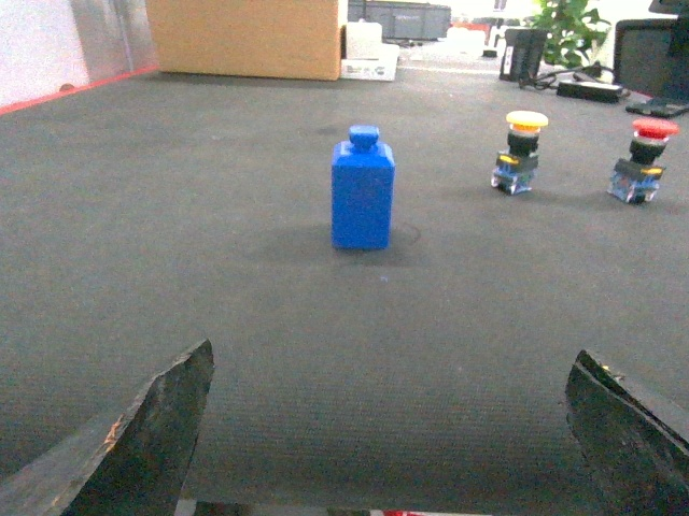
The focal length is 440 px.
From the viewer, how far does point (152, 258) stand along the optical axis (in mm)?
333

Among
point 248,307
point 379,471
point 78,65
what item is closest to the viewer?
point 379,471

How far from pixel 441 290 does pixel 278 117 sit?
53.9cm

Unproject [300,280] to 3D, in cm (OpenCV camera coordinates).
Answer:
(-3.8, 0.8, 31.4)

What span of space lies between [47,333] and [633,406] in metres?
0.297

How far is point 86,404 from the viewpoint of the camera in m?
0.221

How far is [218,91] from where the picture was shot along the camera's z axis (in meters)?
0.909

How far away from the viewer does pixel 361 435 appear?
21.6cm

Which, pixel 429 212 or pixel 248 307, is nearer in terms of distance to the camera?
pixel 248 307

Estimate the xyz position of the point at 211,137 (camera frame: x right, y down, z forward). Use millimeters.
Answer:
(-204, -190, 624)

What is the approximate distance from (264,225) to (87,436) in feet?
1.074

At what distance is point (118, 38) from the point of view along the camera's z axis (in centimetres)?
106.1

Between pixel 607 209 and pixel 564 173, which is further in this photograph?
pixel 564 173

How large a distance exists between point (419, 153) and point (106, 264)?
1.339 feet

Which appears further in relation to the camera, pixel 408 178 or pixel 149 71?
pixel 149 71

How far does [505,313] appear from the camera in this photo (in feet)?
0.949

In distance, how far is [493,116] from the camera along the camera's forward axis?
2.642 feet

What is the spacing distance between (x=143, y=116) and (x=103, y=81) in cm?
39.2

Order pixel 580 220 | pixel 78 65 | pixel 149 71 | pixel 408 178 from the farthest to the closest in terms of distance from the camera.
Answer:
pixel 149 71 → pixel 78 65 → pixel 408 178 → pixel 580 220

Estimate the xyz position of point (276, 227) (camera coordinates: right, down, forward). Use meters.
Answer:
(-0.068, -0.036, 0.383)

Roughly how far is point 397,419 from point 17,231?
352mm

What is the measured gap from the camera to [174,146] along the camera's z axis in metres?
0.577

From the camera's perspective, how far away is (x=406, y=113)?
31.28 inches
